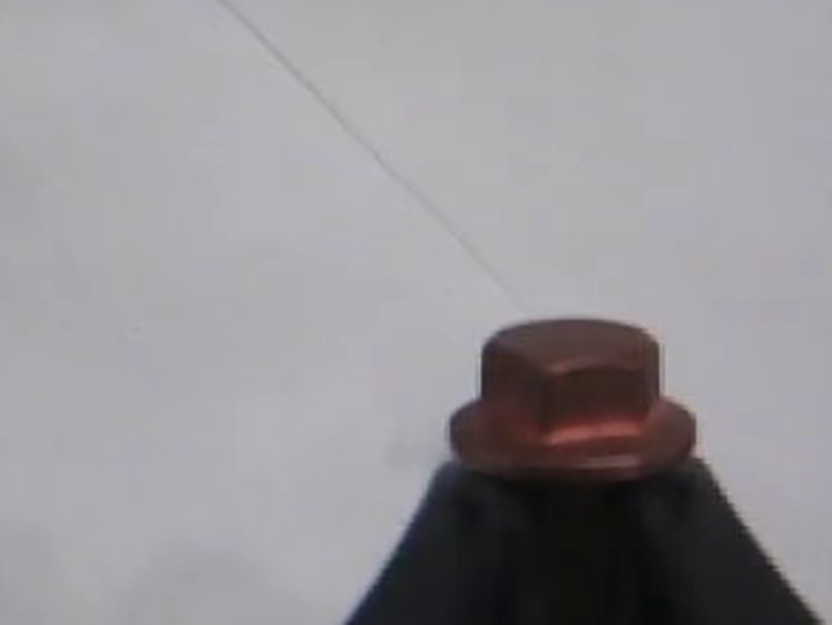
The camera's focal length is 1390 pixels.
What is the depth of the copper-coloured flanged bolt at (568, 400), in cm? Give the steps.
Real span ≈ 1.6 cm
Opposite edges: (476, 400), (669, 400)
Span in the image = 669 - 476 = 193 px
Depth = focal length · real span / span in the image = 1390 · 1.6 / 193 = 11.5 cm
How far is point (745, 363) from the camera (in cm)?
65.9
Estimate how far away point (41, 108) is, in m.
0.590
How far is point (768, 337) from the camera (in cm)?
65.2
